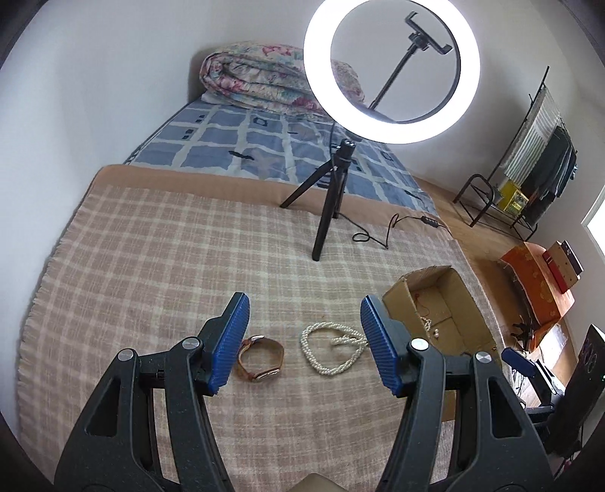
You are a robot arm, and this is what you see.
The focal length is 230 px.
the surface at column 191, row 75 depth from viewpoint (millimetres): 739
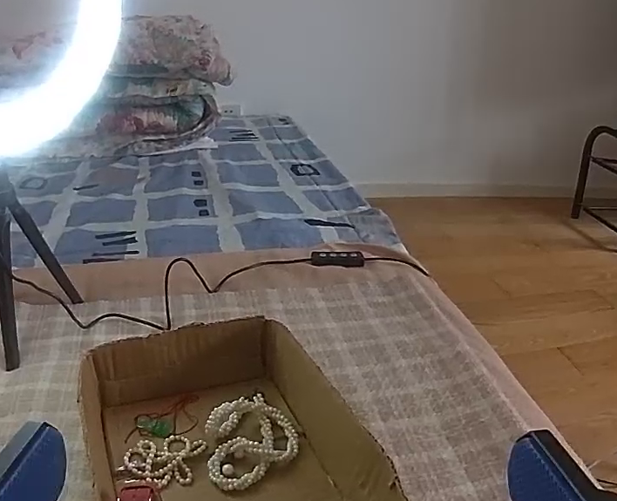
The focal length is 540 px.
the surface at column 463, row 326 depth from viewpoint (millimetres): 595
